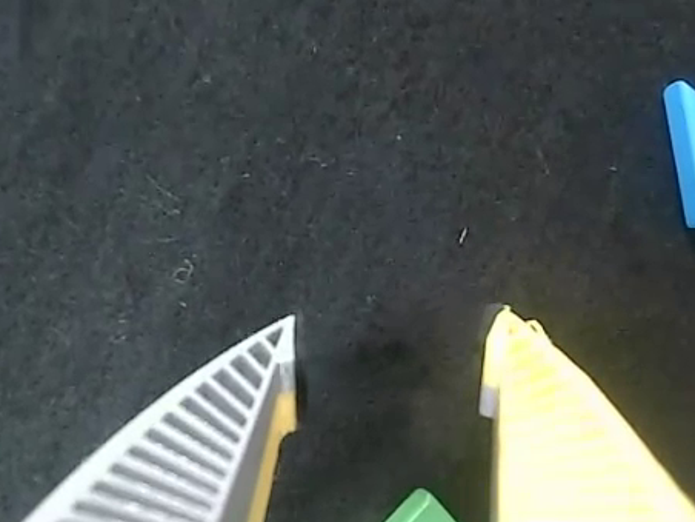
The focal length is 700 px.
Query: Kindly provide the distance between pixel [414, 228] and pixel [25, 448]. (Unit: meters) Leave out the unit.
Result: 0.096
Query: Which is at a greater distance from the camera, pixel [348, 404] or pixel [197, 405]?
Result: pixel [348, 404]
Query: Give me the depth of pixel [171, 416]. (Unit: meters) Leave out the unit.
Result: 0.103
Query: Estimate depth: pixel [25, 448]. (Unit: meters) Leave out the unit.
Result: 0.150
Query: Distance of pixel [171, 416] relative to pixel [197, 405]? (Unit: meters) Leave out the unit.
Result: 0.004
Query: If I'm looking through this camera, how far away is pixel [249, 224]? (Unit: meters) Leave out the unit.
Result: 0.158
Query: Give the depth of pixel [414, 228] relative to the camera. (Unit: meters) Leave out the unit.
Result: 0.161
